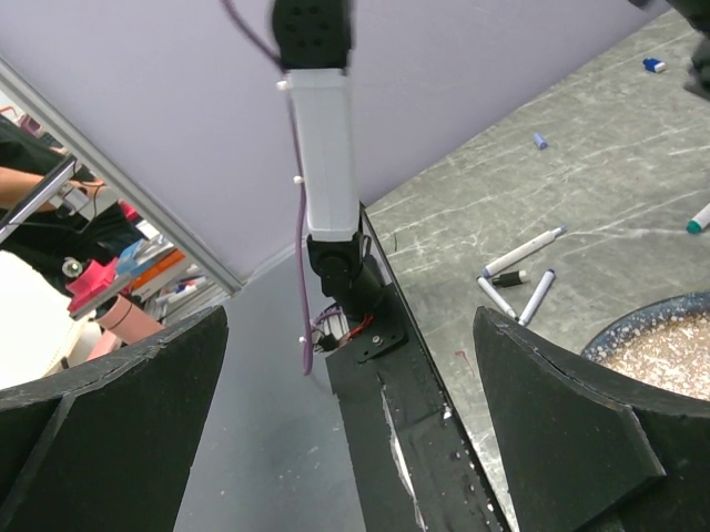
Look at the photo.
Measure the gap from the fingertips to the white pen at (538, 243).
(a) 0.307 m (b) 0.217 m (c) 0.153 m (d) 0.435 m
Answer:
(d) 0.435 m
